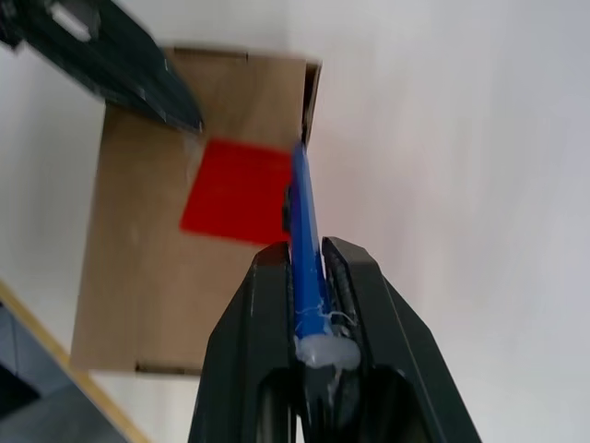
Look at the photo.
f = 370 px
[request] distance camera pixel (289, 321)
(1) 198 mm
(2) 113 mm
(3) 64 mm
(4) 37 mm
[reply] 3
[request] How far into the scene is pixel (131, 55), counting from the camera?
(1) 124 mm
(2) 76 mm
[reply] 1
[request] Is pixel (85, 365) farther from the camera than pixel (309, 309), or is it the other way around?
(1) pixel (309, 309)
(2) pixel (85, 365)
[reply] 2
[request] Please tell me the depth of pixel (200, 219) as seen from the camera.
(1) 275 mm
(2) 136 mm
[reply] 2
